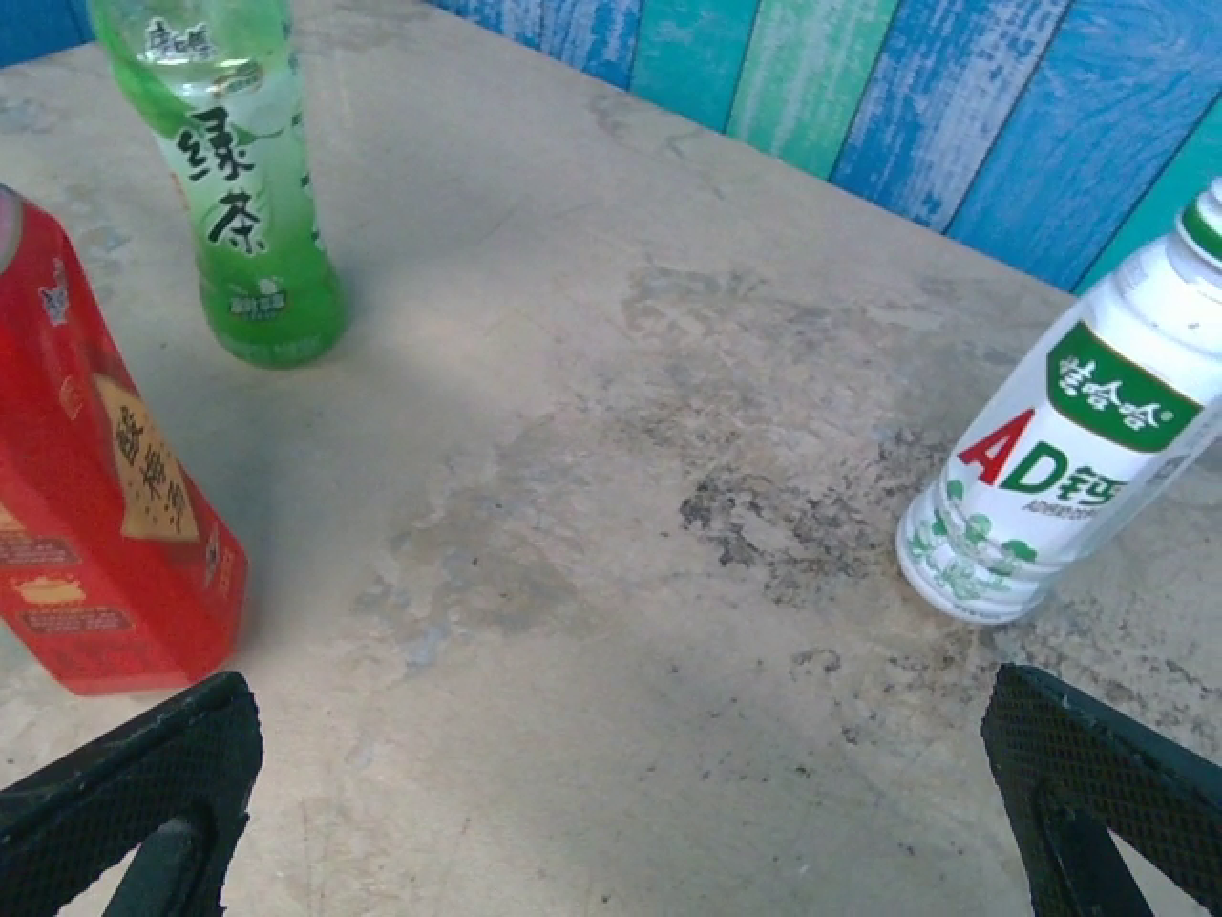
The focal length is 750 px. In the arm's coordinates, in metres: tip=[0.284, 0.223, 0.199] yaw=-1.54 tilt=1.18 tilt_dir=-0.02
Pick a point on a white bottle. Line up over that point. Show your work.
White bottle: pixel (1110, 409)
Going straight down, the gripper lands: below the image
Gap right in the image ~ 0.164 m
Gap up in the image ~ 0.127 m
Image right, in the arm's axes = (cos(yaw), sin(yaw)) = (cos(-1.54), sin(-1.54)) = (0.031, -1.000)
Image up, in the arm's axes = (-sin(yaw), cos(yaw)) = (1.000, 0.031)
Move = gap right * image right + gap up * image up = 0.164 * (0.031, -1.000) + 0.127 * (1.000, 0.031) = (0.132, -0.160) m
New position = tip + move = (0.284, 0.223) + (0.132, -0.160) = (0.416, 0.063) m
Distance to move = sqrt(0.132**2 + (-0.160)**2) = 0.207 m
Already lined up (within 0.02 m)? 0.207 >= 0.02, so no
